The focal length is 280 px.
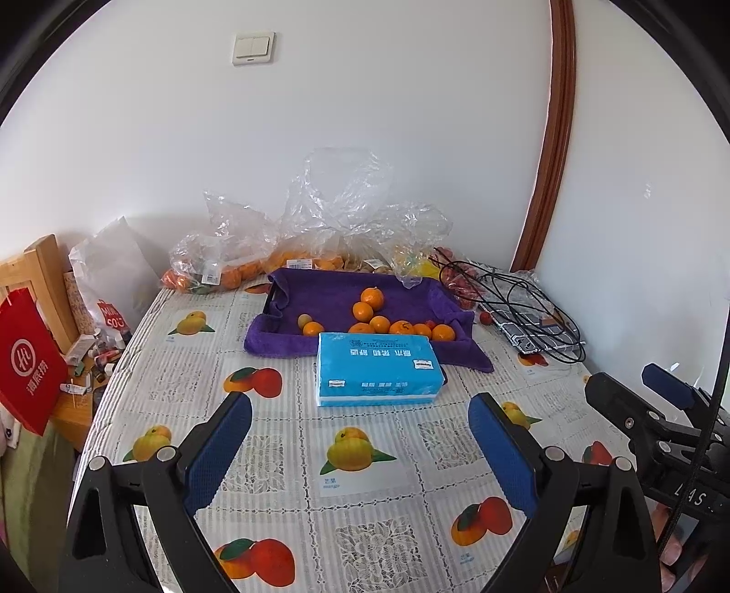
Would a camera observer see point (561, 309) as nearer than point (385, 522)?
No

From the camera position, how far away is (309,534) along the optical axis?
8.22 inches

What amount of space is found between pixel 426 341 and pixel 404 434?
13.0 cm

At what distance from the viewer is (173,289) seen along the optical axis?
0.496 meters

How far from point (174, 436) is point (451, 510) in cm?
33.2

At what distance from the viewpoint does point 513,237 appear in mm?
745

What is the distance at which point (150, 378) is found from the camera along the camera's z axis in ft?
1.048

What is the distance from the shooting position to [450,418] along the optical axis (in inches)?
13.75

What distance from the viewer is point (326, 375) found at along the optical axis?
1.030 ft

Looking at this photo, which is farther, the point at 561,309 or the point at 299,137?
the point at 561,309

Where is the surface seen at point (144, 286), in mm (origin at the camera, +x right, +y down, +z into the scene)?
(-497, -71, 504)

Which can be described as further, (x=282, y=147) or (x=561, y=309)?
(x=561, y=309)

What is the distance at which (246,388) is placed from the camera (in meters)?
0.345

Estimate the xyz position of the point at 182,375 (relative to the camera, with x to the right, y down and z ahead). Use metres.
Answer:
(-0.255, 0.084, 0.339)

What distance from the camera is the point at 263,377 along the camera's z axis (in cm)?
36.5

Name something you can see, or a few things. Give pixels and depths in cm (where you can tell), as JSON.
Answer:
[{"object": "purple towel", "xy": [329, 292], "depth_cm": 55.2}, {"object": "red bag", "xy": [28, 365]}, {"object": "blue tissue pack", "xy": [377, 374], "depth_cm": 32.4}]

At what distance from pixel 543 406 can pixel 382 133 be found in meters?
0.629

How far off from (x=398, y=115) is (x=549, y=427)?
26.58 inches
